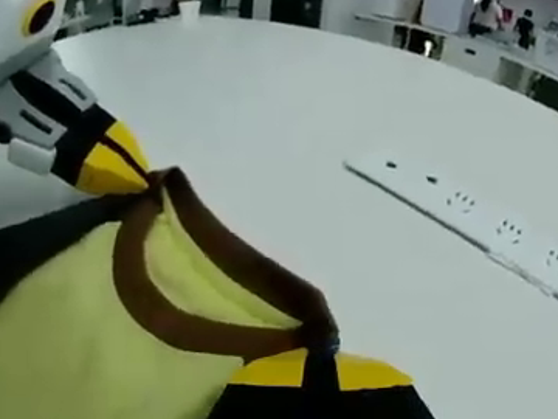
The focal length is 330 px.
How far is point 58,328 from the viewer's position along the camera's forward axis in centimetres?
12.2

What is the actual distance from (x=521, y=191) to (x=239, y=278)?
0.246 meters

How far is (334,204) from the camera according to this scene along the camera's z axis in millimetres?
208

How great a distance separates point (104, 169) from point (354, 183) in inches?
6.62

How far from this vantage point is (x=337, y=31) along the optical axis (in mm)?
2429

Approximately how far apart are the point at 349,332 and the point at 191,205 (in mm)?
110

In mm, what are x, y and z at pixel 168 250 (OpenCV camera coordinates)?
(-59, 21, 167)

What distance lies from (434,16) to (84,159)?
7.478 feet

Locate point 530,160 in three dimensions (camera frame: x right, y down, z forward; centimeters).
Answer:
(27.5, -5.5, 28.2)

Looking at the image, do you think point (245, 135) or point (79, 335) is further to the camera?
point (245, 135)

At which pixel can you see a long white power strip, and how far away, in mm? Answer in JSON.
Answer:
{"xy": [507, 255], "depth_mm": 169}

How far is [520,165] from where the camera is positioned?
26.9cm

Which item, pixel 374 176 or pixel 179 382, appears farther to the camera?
pixel 374 176

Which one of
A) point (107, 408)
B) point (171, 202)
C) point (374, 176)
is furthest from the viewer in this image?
point (374, 176)

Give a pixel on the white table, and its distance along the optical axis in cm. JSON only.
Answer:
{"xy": [298, 115], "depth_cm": 32.8}

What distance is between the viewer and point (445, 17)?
5.499 feet

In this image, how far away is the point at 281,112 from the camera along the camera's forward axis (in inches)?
13.05

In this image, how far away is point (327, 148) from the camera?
0.271 metres

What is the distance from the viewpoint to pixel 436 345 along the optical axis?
126 mm

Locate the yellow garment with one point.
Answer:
[34, 379]
